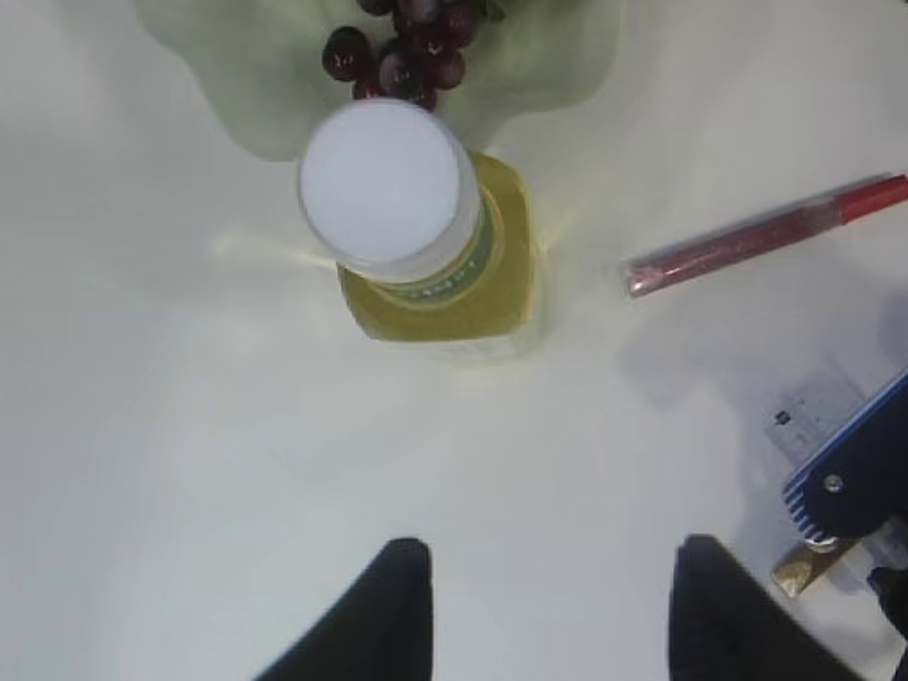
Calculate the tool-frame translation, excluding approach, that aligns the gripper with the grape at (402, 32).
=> Left: 6.1 cm; up: 7.1 cm.
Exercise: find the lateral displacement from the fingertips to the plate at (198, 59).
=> Left: 14.1 cm.
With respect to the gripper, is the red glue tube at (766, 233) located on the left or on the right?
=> Right.
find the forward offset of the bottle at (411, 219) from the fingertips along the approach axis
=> 9.5 cm.
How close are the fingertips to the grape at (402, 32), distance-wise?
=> 31.6 cm.
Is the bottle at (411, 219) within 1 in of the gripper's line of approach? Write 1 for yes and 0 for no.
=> 0
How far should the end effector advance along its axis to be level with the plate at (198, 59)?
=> 27.7 cm.
